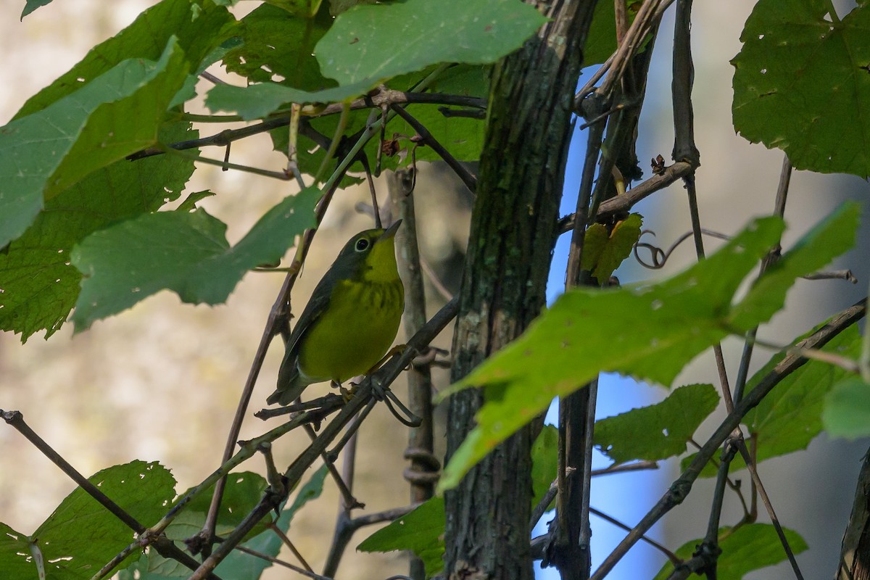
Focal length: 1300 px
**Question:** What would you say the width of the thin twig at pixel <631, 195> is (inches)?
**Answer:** 0.4 inches

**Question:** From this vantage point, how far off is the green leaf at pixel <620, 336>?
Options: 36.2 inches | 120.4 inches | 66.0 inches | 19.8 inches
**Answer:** 19.8 inches

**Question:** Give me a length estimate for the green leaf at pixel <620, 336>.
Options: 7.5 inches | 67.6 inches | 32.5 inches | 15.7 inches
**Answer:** 7.5 inches

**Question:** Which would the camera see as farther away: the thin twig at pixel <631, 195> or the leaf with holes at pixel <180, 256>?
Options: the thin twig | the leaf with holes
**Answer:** the thin twig

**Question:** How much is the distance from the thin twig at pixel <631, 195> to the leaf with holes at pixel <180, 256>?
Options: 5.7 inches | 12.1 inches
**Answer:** 12.1 inches

